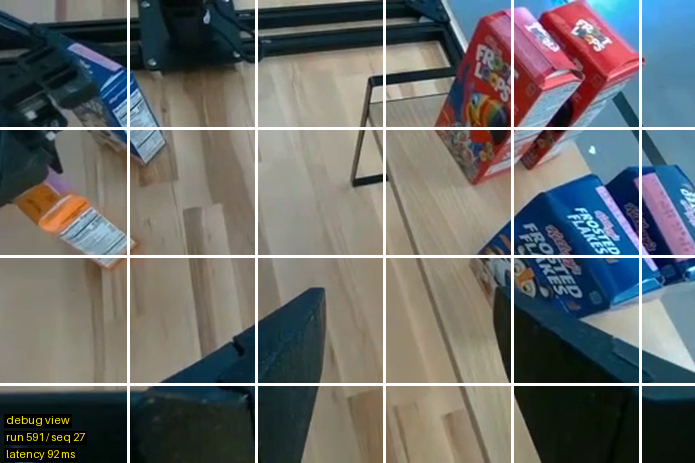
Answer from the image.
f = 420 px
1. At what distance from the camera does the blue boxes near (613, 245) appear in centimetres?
That's 22.4 centimetres.
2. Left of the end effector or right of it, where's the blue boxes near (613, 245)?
The answer is right.
